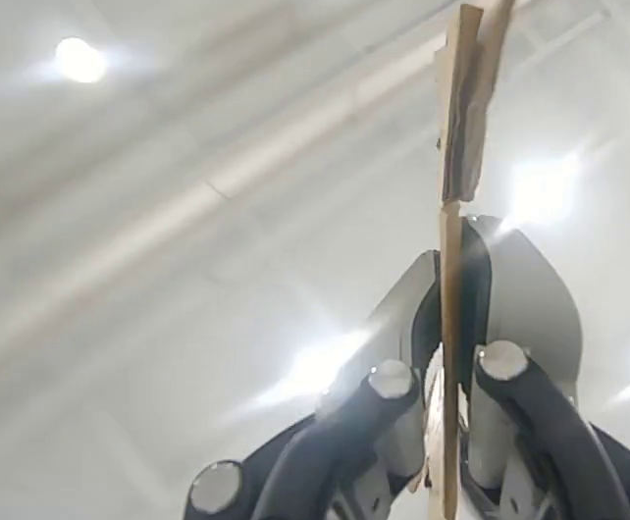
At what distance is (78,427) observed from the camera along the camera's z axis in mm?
3880

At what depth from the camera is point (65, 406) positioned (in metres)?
3.918

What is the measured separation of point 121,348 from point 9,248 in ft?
3.312

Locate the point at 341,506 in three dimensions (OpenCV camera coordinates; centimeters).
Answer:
(0.5, 4.0, 7.7)

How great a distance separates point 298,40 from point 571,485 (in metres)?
3.846

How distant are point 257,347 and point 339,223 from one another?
112.2cm

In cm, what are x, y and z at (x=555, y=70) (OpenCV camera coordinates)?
(191.8, -152.5, 340.2)

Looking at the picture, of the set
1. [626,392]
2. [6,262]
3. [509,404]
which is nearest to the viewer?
[509,404]

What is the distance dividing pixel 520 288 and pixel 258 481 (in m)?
0.064

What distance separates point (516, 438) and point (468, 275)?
1.63 inches

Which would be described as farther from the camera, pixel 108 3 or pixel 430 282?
pixel 108 3

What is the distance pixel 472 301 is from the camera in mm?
105

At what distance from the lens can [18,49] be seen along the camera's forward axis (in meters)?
3.388

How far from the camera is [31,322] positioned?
3730 mm

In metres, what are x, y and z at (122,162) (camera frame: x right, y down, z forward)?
(-1.294, -0.681, 3.637)

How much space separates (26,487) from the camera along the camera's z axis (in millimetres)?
3881

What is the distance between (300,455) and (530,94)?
399.0cm

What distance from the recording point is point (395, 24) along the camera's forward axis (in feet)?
11.385

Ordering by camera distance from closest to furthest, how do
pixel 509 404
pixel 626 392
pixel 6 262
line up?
pixel 509 404, pixel 626 392, pixel 6 262

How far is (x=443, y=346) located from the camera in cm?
10.7

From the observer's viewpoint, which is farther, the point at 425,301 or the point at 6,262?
the point at 6,262

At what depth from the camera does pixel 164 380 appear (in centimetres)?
382.3

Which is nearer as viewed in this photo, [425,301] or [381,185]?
[425,301]
